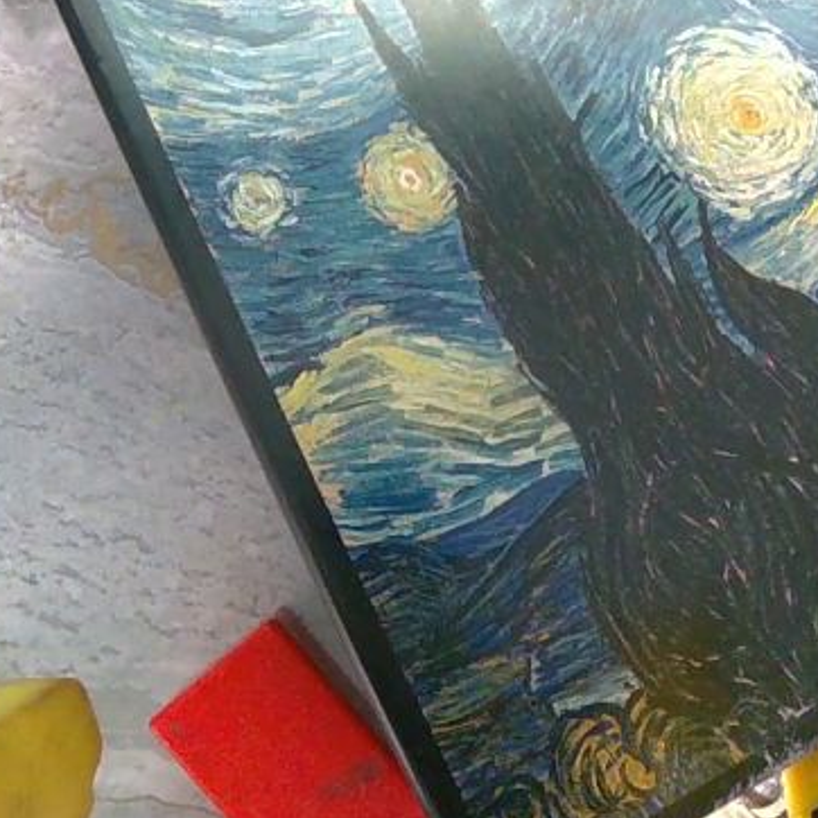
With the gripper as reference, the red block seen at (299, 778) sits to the left.
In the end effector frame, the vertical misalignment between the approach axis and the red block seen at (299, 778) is six centimetres down.
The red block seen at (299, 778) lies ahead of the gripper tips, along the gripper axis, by five centimetres.
